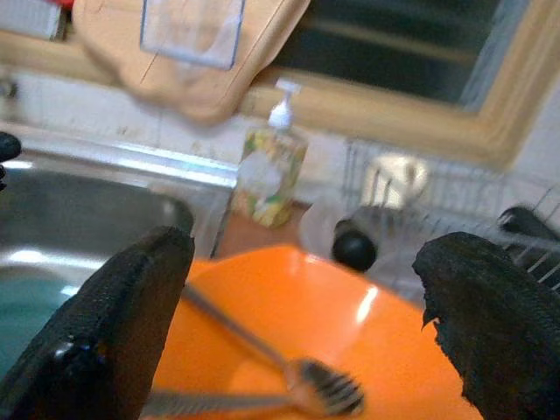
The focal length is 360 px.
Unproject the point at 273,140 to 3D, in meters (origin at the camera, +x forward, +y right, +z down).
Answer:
(0.446, -0.007, -0.084)

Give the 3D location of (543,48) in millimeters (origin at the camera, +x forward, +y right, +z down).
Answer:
(550, 418, -249)

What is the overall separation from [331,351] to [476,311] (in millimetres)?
208

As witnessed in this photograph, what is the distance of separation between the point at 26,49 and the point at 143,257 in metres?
0.647

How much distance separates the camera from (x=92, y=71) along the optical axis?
21.85 inches

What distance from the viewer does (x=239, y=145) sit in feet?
1.915

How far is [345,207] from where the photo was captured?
521 millimetres

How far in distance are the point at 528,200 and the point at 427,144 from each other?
8.15 inches

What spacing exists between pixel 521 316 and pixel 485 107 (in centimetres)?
66.7

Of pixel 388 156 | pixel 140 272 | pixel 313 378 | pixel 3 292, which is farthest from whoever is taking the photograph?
pixel 388 156

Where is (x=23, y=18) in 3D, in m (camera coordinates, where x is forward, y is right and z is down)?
(0.550, -0.400, -0.294)

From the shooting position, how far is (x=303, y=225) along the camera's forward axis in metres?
0.470

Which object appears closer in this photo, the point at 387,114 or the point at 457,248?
the point at 457,248

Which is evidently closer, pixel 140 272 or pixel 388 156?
pixel 140 272

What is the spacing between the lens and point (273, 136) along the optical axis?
0.447 m

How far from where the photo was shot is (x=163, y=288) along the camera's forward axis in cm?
8.0

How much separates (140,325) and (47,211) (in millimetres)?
545

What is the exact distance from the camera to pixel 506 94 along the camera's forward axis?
1.932 ft

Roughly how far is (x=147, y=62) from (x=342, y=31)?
12.80 inches

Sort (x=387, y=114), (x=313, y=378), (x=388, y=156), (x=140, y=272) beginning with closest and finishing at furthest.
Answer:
(x=140, y=272)
(x=313, y=378)
(x=388, y=156)
(x=387, y=114)

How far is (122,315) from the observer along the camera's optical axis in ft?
0.205

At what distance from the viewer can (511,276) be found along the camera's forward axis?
0.240ft

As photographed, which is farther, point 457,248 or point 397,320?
point 397,320
